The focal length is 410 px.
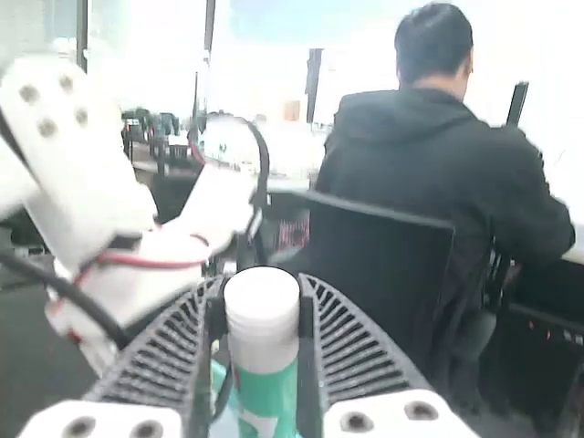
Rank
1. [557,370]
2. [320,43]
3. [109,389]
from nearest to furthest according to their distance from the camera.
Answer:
1. [109,389]
2. [557,370]
3. [320,43]

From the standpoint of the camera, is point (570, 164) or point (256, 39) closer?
point (570, 164)

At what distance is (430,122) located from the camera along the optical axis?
0.732 m

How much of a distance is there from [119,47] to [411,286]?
321.5 centimetres

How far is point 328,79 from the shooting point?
292.4cm

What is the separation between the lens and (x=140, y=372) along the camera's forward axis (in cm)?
8.5

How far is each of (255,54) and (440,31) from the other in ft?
8.658

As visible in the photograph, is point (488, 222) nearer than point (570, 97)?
Yes

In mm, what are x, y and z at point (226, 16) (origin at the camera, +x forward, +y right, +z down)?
(3272, -476, -1563)

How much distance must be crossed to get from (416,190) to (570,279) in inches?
29.88

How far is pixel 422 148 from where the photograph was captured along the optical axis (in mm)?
728

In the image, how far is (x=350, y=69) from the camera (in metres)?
2.824

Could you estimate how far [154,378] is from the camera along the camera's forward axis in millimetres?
85

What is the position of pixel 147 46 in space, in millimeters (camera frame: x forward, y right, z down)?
(3212, -1081, -1308)

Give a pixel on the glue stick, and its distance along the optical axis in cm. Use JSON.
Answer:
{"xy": [262, 319], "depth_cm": 11.4}

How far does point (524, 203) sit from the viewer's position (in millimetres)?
681

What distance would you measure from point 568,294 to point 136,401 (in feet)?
4.524

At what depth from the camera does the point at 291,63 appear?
3.050 metres
